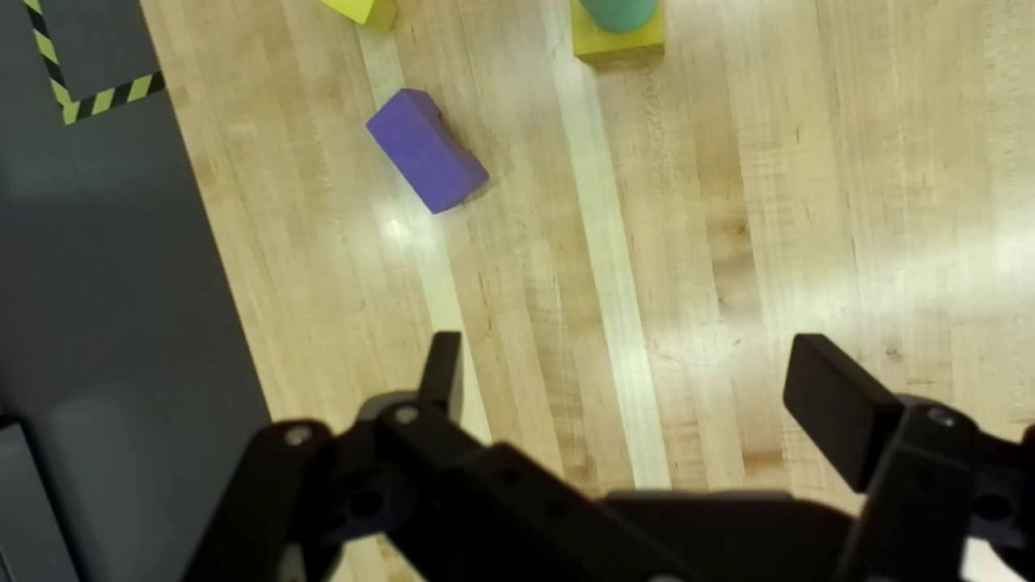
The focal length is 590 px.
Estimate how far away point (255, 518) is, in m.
0.086
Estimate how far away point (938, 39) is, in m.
0.332
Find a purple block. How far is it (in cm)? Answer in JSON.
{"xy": [427, 153], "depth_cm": 38.6}
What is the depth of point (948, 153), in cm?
34.4
